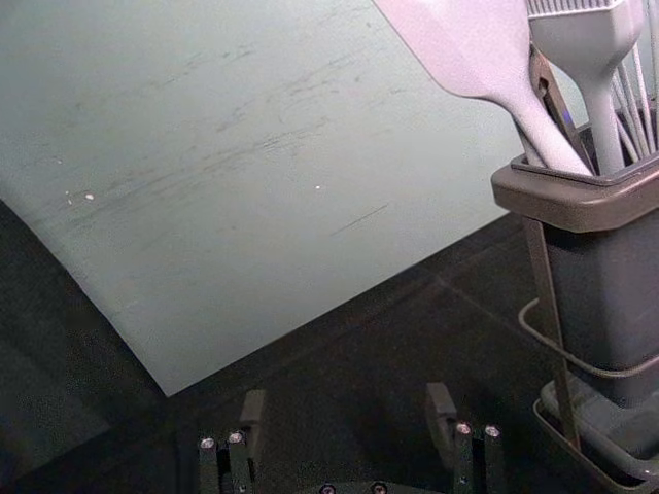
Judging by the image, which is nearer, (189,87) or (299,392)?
(299,392)

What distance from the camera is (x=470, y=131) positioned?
30.04 inches

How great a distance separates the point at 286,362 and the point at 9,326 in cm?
39.4

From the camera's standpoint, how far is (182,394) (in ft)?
1.299

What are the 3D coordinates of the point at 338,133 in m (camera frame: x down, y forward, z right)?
(-0.180, 0.678, 0.012)

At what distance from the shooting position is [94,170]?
573 mm

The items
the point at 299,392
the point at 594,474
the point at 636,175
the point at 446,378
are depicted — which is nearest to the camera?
the point at 636,175

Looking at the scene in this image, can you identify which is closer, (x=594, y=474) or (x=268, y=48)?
(x=594, y=474)

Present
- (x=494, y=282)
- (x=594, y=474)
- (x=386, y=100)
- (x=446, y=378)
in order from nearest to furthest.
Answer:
(x=594, y=474), (x=446, y=378), (x=494, y=282), (x=386, y=100)

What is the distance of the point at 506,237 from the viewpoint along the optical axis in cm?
42.9

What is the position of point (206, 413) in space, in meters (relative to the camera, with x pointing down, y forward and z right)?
(0.156, 0.364, -0.112)

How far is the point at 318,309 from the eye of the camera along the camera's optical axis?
2.511 feet

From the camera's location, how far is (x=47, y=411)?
53.5 cm

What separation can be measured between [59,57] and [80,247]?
0.260 meters

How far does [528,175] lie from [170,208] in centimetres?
56.2

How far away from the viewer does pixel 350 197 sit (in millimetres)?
721

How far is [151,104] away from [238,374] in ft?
1.329

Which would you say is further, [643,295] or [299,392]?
[299,392]

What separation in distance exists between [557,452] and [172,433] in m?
0.301

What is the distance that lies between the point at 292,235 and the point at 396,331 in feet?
1.220

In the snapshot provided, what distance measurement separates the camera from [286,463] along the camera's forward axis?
0.956 feet

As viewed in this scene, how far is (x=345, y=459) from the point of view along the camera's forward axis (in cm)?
28.1

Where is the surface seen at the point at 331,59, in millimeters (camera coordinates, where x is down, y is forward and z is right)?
(-287, 639, 0)
